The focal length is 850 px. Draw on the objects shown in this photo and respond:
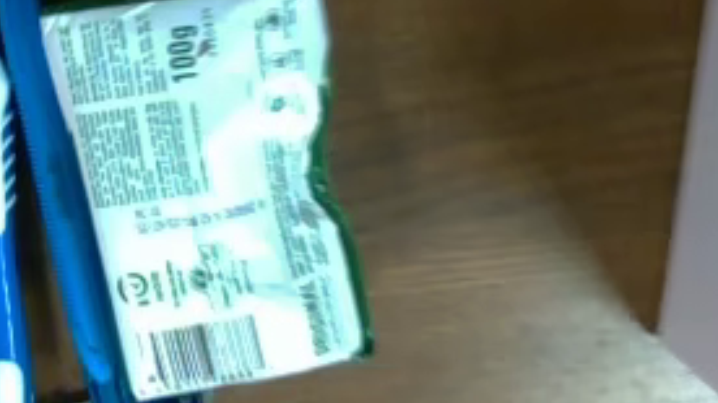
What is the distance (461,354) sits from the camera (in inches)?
8.96

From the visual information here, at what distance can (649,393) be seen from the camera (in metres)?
0.242

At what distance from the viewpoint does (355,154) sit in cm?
20.7

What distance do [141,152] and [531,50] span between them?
0.099 m

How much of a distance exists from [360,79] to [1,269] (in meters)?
0.093

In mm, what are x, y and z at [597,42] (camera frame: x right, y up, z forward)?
(59, 40, 210)

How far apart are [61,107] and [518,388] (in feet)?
0.463

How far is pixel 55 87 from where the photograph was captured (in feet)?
0.550

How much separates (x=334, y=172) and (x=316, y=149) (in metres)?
0.027

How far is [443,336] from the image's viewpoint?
0.739 feet

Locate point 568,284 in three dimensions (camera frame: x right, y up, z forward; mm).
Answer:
(56, -22, 227)

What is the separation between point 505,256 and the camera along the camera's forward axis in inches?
8.73

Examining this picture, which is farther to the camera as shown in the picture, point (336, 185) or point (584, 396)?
point (584, 396)

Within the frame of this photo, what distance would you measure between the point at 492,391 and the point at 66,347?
112 millimetres

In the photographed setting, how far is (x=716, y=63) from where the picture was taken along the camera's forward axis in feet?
0.690

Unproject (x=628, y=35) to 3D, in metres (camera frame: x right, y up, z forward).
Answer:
(0.067, 0.042, 0.211)

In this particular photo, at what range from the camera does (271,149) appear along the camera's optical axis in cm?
17.5

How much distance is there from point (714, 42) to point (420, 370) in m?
0.112

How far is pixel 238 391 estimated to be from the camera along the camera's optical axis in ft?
0.718
